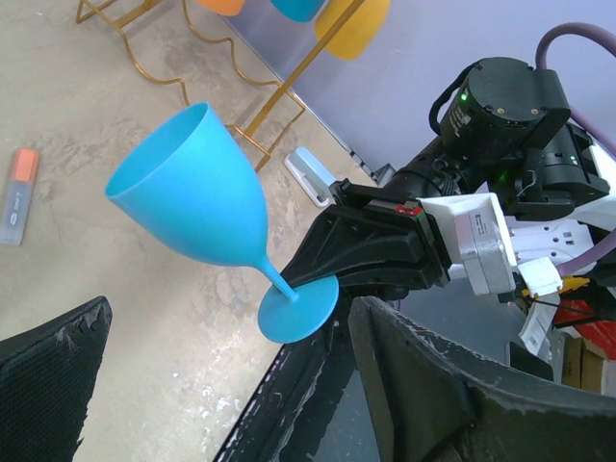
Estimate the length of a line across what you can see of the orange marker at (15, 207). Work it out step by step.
Physical size ≈ 11.4 cm
Opposite edges: (7, 244), (29, 149)
Apparent size = √((29 − 7)² + (244 − 149)²) = 98 px
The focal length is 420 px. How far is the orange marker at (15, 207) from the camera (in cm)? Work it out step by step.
Distance from the camera = focal length × physical size ÷ apparent size = 420 × 11.4 ÷ 98 = 48.9 cm
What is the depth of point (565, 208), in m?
0.33
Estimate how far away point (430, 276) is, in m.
0.30
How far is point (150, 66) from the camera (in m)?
0.63
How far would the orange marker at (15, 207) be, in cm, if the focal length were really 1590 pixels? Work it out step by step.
Distance from the camera = focal length × physical size ÷ apparent size = 1590 × 11.4 ÷ 98 = 185.0 cm
